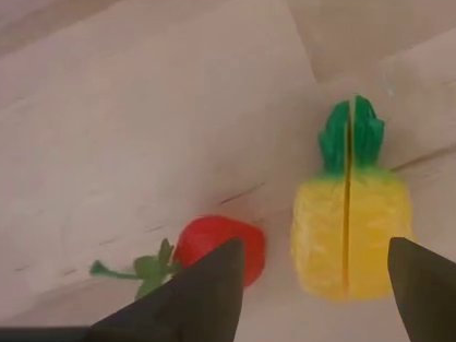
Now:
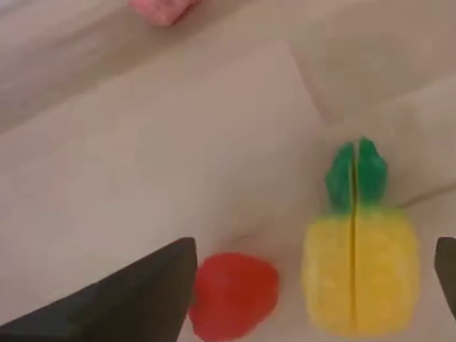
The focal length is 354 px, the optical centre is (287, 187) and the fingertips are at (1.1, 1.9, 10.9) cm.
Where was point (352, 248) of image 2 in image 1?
[346, 212]
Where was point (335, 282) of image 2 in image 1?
[327, 247]
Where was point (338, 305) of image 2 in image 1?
[330, 271]
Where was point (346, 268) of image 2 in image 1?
[339, 233]
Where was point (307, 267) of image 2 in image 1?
[297, 231]
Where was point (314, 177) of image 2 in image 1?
[307, 136]
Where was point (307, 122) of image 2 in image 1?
[300, 77]
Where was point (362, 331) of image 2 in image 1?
[353, 296]
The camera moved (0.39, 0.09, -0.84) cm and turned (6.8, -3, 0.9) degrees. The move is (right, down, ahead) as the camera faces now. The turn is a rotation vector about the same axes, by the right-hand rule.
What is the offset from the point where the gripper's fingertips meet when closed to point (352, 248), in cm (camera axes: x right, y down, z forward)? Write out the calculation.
In image 1: (346, 212)
Lens distortion: small
Corrected for the turn = (346, 212) rotated by (-6.8, 3, -0.9) degrees = (367, 254)
Disparity in x = 367 - 352 = 15 px
Pixels from centre = 367 - 287 = 80 px
Depth = (focal length * move right - pixels from centre * move ahead) / disparity = (354 * 0.39 - 80 * (-0.84)) / 15 = (138.06 - (-67.2)) / 15 = 205.26 / 15 = 13.7 cm
Right of the camera = (x - centre x) * depth / focal length = (352 - 287) * 13.7 / 354 = 2.5 cm
Down from the camera = (y - centre y) * depth / focal length = (248 - 187) * 13.7 / 354 = 2.4 cm
From the fingertips = (right, down, depth) - fingertips = (2.5, 2.4, 13.7) - (1.1, 1.9, 10.9) = (1.4, 0.5, 2.8) cm
If I closed now, would that point be between the fingertips? no
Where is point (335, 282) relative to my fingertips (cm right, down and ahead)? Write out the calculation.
In image 1: (327, 247)
Lens distortion: small
Corrected for the turn = (327, 247) rotated by (-6.8, 3, -0.9) degrees = (349, 291)
Disparity in x = 349 - 335 = 14 px
Pixels from centre = 349 - 287 = 62 px
Depth = (focal length * move right - pixels from centre * move ahead) / disparity = (354 * 0.39 - 62 * (-0.84)) / 14 = (138.06 - (-52.08)) / 14 = 190.14 / 14 = 13.6 cm
Right of the camera = (x - centre x) * depth / focal length = (335 - 287) * 13.6 / 354 = 1.8 cm
Down from the camera = (y - centre y) * depth / focal length = (282 - 187) * 13.6 / 354 = 3.6 cm
From the fingertips = (right, down, depth) - fingertips = (1.8, 3.6, 13.6) - (1.1, 1.9, 10.9) = (0.7, 1.7, 2.7) cm
If I closed now, would that point be between the fingertips? no
